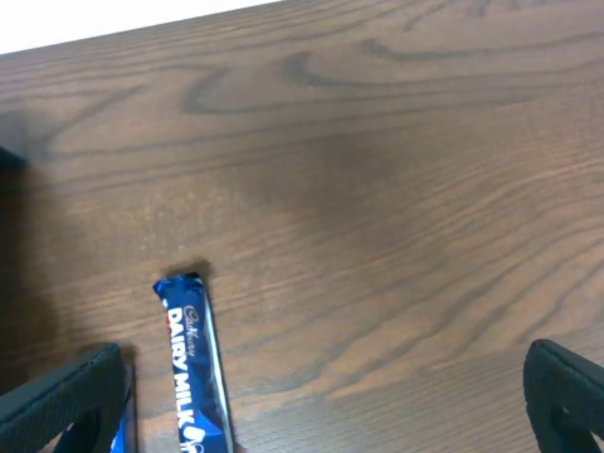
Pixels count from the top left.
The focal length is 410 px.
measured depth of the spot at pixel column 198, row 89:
362 millimeters.
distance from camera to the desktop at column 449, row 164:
337 millimeters.
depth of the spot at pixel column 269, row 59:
370 millimeters.
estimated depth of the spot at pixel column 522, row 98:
355 millimeters.
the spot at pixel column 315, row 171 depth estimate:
337 millimeters.
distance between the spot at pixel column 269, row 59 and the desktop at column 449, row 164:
185 millimeters.
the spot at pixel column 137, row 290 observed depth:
310 millimeters.
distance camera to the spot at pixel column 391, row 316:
301 millimeters.
